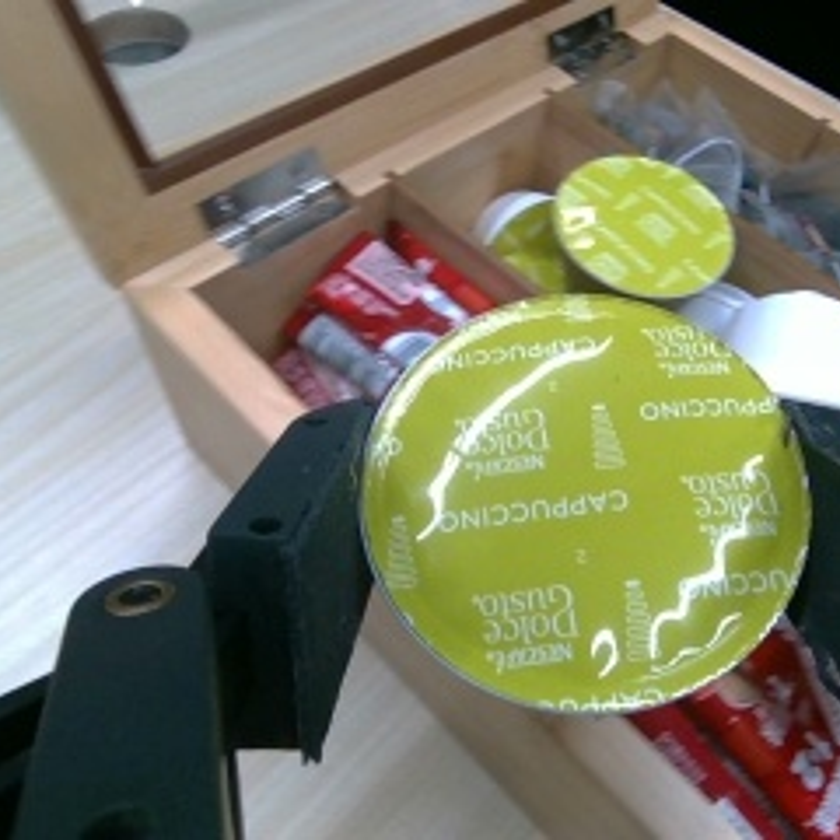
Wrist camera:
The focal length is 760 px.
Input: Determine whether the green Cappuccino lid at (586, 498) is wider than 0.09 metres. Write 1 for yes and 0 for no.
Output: 0
